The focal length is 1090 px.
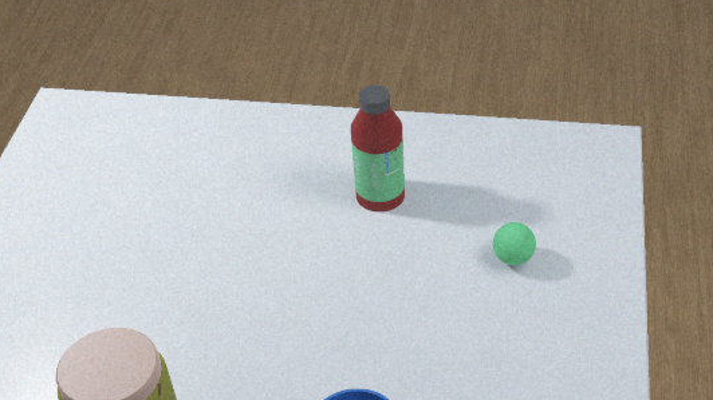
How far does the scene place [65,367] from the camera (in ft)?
2.802

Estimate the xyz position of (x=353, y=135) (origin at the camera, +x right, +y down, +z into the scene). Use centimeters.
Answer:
(-0.3, -6.4, 109.2)

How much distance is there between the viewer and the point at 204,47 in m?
2.597

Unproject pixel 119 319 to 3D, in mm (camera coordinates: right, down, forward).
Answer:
(-226, 114, 1062)

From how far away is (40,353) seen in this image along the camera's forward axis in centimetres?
103.7

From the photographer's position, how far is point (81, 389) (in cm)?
83.7

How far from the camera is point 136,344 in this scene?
0.866 meters

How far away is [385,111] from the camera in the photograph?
3.524 ft

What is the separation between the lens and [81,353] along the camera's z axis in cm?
86.3

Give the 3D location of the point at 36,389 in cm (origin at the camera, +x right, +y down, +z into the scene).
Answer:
(-28.8, 17.2, 100.7)

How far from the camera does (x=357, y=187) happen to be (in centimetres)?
114.2

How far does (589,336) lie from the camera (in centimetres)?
101.0
